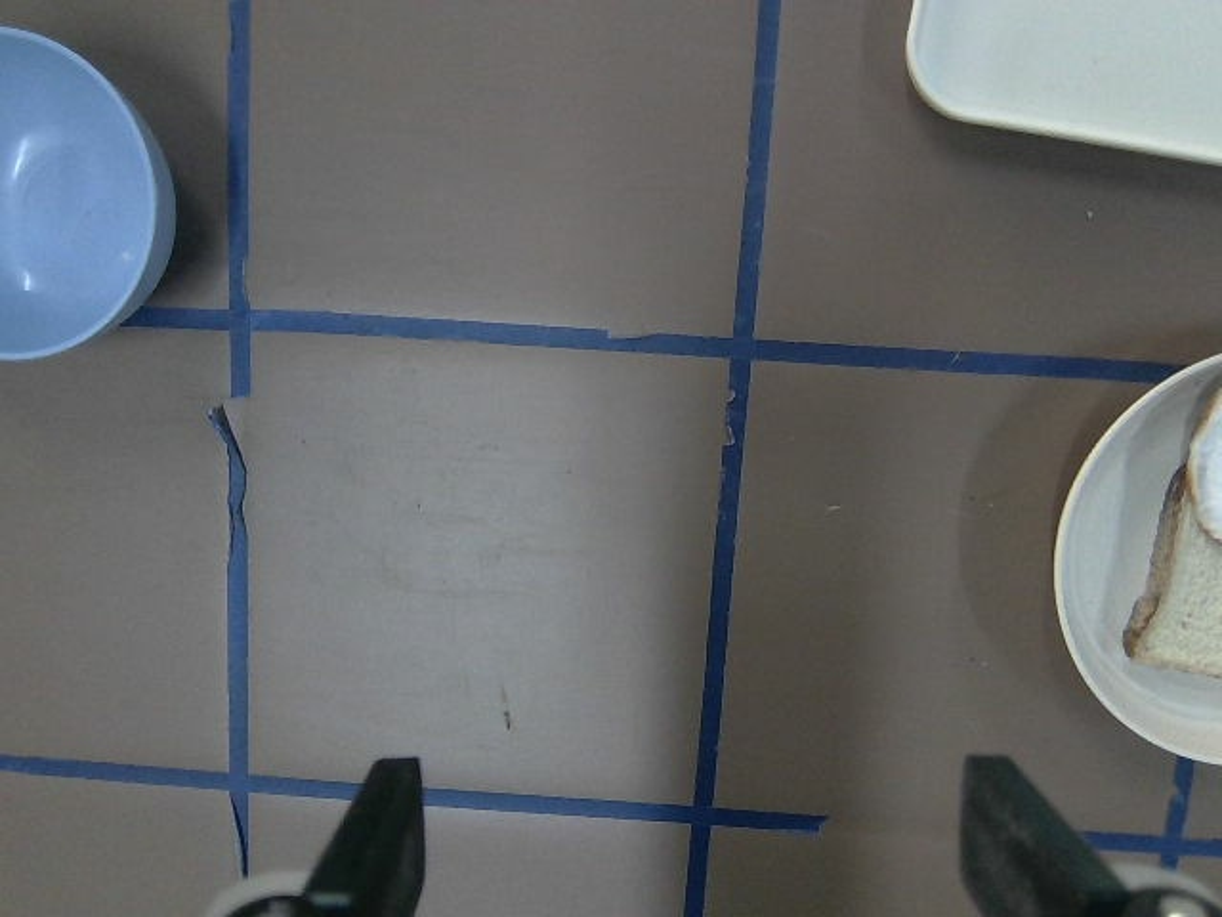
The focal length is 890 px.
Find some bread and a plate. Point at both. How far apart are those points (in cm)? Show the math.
Bread: at (1173, 631), depth ≈ 41.5 cm
Plate: at (1110, 516), depth ≈ 42.0 cm
Offset across the image ≈ 6.0 cm
Depth offset = 42.0 - 41.5 = 0.5 cm
Distance = √(offset across the image² + depth offset²) = √(6.0² + 0.5²) = 6.0 cm
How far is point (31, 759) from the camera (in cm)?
46.0
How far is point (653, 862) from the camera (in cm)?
45.9
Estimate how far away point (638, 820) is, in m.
0.456
